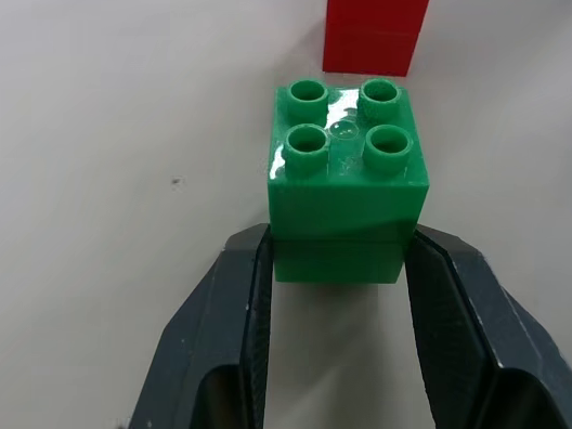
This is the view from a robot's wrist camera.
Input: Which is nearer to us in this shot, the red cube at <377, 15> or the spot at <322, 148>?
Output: The spot at <322, 148>, by the look of it.
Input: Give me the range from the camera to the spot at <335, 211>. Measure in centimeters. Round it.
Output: 9 centimeters or so.
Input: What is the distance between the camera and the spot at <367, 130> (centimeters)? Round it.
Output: It's 9 centimeters away.
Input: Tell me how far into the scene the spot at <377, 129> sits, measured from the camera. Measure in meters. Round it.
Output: Roughly 0.09 meters from the viewpoint.
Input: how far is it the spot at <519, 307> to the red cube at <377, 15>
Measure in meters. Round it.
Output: Around 0.12 meters, point to point.
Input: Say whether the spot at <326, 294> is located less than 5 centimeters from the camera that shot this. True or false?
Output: False
